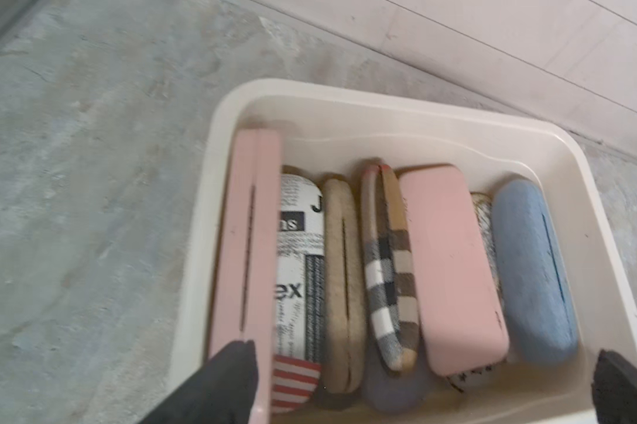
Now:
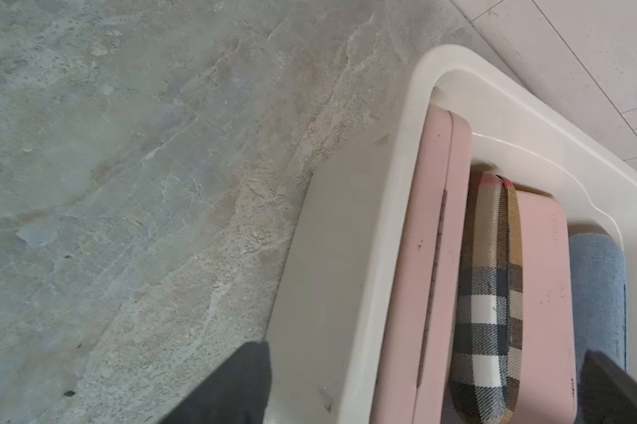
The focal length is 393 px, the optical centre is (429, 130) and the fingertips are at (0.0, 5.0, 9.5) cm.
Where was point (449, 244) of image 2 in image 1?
[262, 223]
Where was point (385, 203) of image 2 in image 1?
[196, 212]
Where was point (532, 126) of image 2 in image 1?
[398, 115]
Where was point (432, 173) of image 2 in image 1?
[239, 177]
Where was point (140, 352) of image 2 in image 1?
[125, 407]
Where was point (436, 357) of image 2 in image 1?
[258, 306]
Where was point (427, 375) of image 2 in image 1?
[250, 321]
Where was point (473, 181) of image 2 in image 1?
[358, 177]
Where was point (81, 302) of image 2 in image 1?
[70, 380]
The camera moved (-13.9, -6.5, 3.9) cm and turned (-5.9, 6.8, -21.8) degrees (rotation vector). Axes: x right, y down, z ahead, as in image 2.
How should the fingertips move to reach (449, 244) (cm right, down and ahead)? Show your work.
Match in image 1: (262, 223)
Lens distortion: small
Without the rotation = (262, 223) rotated by (5.9, -6.8, 21.8) degrees = (190, 106)
Parallax in x = 190 − 449 = -259 px
Pixels from centre = 190 − 429 = -239 px
Depth = (focal length × move right − pixels from centre × move ahead) / parallax = (393 × (-13.9) − (-239) × 3.9) / (-259) = (-5462.7 − (-932.1)) / (-259) = -4530.6 / (-259) = 17.5 cm
Right of the camera ≈ 0.9 cm
Down from the camera ≈ 4.8 cm
Offset = (right, down, depth) − fingertips = (0.9, 4.8, 17.5) − (0.0, 5.0, 9.5) = (0.9, -0.2, 8.0) cm
Between the fingers? no
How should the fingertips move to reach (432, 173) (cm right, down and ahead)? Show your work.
Match in image 1: (239, 177)
Lens distortion: small
Without the rotation = (239, 177) rotated by (5.9, -6.8, 21.8) degrees = (182, 51)
Parallax in x = 182 − 432 = -250 px
Pixels from centre = 182 − 429 = -247 px
Depth = (focal length × move right − pixels from centre × move ahead) / parallax = (393 × (-13.9) − (-247) × 3.9) / (-250) = (-5462.7 − (-963.3)) / (-250) = -4499.4 / (-250) = 18.0 cm
Right of the camera = (x − centre x) × depth / focal length = (432 − 429) × 18.0 / 393 = 0.1 cm
Down from the camera = (y − centre y) × depth / focal length = (173 − 130) × 18.0 / 393 = 2.0 cm
Offset = (right, down, depth) − fingertips = (0.1, 2.0, 18.0) − (0.0, 5.0, 9.5) = (0.1, -3.0, 8.5) cm
Between the fingers? no
